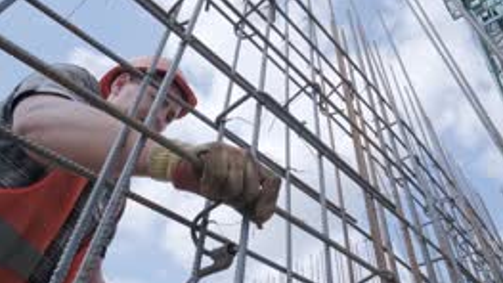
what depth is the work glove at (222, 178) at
765 millimetres.
